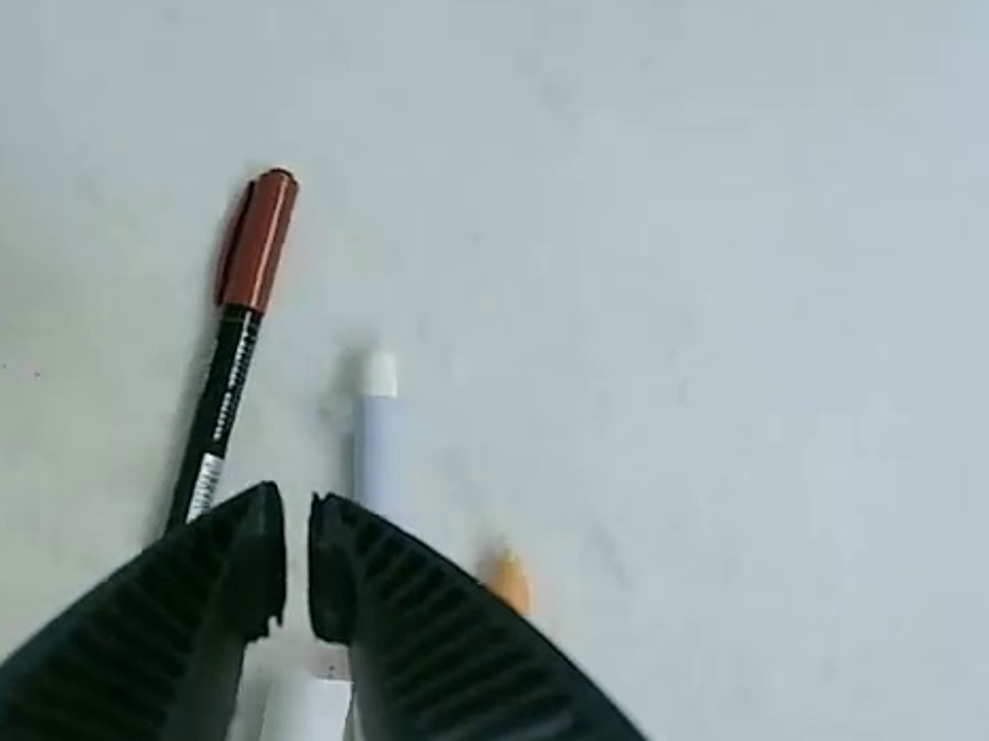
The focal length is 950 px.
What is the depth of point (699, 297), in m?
0.28
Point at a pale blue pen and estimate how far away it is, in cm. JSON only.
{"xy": [380, 437], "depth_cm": 25.8}
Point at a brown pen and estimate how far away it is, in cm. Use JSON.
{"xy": [244, 282], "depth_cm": 25.2}
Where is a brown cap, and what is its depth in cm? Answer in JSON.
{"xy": [257, 229], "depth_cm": 25.6}
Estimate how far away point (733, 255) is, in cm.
28.8
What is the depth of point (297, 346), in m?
0.26
